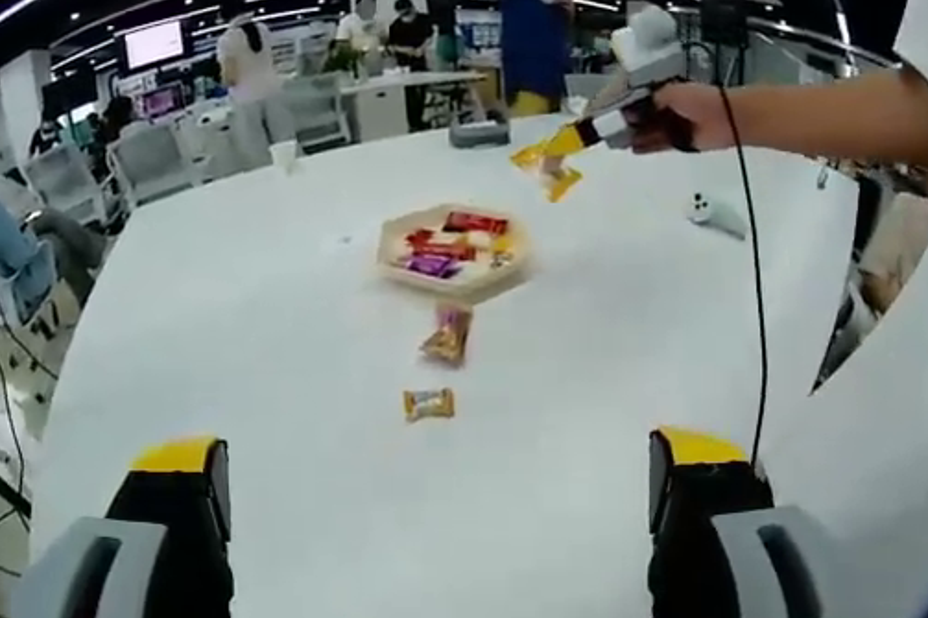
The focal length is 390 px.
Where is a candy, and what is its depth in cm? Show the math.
Location: (434, 403)
Edge pixels: (404, 407), (452, 403)
Size in the image = sqrt((452 - 404)^2 + (407 - 403)^2) = 48 px
Physical size ≈ 4.0 cm
Distance = focal length * physical size / size in the image = 390 * 4.0 / 48 = 32.5 cm
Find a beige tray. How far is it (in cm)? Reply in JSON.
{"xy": [467, 288], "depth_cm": 43.2}
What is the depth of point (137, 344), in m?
0.39
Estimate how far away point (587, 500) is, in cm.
22.8
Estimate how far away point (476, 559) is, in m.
0.20
